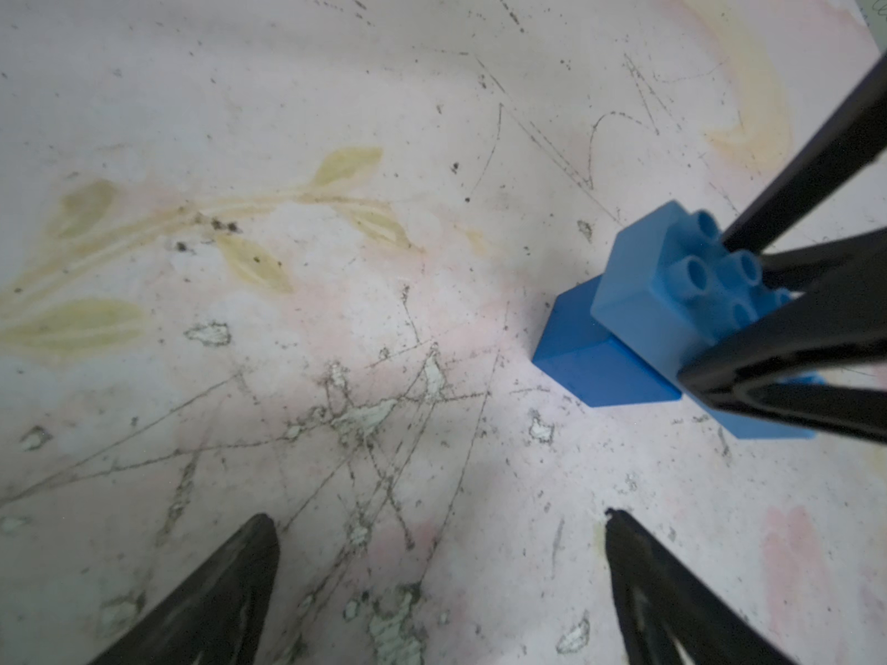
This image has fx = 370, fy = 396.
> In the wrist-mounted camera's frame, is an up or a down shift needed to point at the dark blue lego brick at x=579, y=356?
up
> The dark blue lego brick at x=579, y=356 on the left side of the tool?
no
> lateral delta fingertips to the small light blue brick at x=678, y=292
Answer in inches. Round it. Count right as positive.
+2
